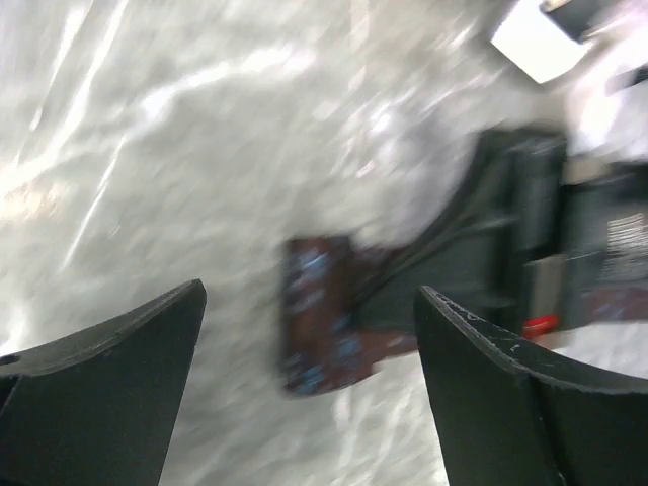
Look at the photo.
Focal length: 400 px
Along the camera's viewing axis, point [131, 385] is 4 inches out.
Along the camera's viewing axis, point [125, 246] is 7 inches out.
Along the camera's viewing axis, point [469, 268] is 7 inches out.
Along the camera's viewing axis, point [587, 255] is 6 inches out.
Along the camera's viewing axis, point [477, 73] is 12 inches out.
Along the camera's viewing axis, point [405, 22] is 10 inches out.
